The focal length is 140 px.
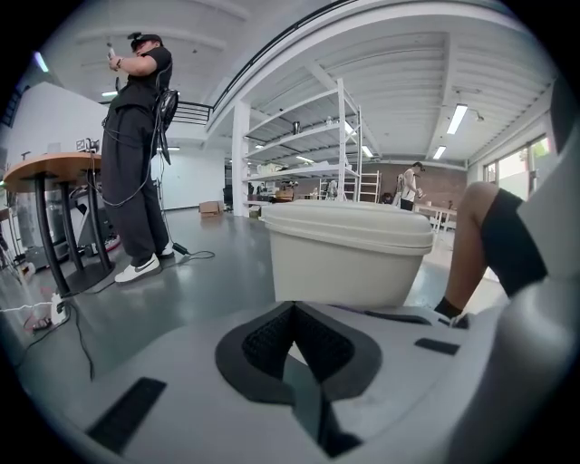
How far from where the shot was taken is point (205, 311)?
18.10 inches

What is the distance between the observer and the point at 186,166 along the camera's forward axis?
4033 millimetres

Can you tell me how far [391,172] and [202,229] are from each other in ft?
22.605

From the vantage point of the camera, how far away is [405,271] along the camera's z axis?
137 millimetres

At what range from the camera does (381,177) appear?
5147 mm

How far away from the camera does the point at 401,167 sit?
14.837 feet

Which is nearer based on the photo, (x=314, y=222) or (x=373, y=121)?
(x=314, y=222)

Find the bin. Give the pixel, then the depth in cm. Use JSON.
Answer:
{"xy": [349, 254], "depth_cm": 16.1}

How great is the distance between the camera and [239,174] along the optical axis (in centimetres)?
235.6

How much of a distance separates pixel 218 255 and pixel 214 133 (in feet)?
13.866

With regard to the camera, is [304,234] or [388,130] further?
[388,130]

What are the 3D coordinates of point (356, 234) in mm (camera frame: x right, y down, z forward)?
(76, 0, 150)

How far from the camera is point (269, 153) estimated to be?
6.947 feet

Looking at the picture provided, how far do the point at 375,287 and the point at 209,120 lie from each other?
5.034 meters

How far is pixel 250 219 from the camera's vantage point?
94.21 inches

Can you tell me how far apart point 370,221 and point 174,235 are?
196.3 cm

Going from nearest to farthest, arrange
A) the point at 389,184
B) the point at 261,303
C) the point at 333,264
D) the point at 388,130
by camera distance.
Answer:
the point at 333,264, the point at 261,303, the point at 388,130, the point at 389,184

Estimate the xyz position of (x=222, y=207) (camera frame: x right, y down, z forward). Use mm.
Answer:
(-1565, -617, 2919)
